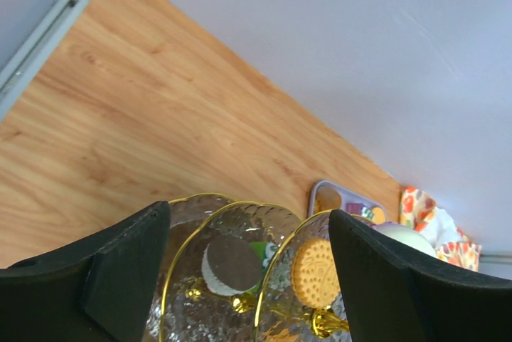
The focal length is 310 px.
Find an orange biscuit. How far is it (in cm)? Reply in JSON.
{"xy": [314, 281], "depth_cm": 21.1}
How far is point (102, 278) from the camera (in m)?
0.082
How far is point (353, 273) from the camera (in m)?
0.111
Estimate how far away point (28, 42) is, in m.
0.374
